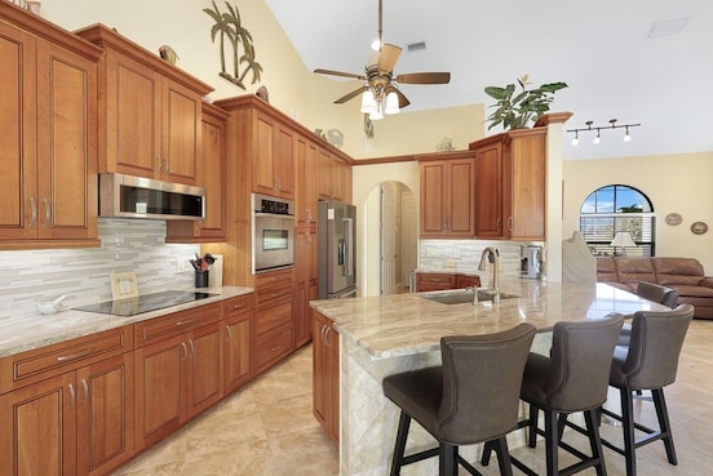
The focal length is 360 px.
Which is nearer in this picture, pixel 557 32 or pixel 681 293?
pixel 557 32

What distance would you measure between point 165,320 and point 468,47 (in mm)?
4550

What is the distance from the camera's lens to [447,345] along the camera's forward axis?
1.35 m

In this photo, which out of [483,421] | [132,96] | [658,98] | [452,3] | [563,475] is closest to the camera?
[483,421]

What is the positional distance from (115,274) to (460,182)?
412 cm

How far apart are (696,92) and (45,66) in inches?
295

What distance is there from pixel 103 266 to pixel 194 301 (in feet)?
2.13

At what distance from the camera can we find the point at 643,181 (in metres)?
7.69

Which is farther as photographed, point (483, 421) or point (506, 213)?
point (506, 213)

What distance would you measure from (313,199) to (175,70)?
2100mm

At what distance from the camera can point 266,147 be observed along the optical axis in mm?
3349

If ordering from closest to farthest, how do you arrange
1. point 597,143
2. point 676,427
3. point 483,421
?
point 483,421, point 676,427, point 597,143

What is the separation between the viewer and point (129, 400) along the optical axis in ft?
6.34

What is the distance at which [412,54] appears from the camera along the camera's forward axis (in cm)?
478

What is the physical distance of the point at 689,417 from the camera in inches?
113

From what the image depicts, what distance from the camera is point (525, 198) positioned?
3.73 metres

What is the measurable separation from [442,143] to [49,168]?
4.64 m

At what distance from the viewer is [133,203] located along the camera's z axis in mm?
2159

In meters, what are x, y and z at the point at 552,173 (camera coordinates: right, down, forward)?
(1.88, -0.62, 3.57)

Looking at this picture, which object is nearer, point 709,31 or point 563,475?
point 563,475

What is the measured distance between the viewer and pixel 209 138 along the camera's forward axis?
3.02 m

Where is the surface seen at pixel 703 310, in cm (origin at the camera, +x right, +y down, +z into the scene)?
(549, 116, 596)

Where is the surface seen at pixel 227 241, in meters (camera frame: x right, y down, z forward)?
(-1.18, 0.04, 3.19)
